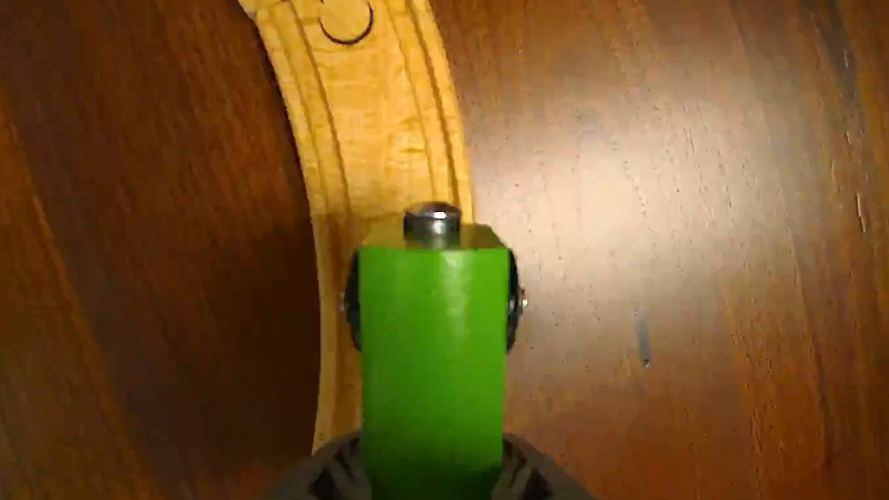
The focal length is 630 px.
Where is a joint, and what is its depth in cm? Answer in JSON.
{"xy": [346, 22], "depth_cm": 14.7}
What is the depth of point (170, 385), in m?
0.17
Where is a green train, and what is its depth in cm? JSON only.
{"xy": [433, 356], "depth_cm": 9.7}
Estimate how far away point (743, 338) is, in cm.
17.7
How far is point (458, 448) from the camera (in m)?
0.10
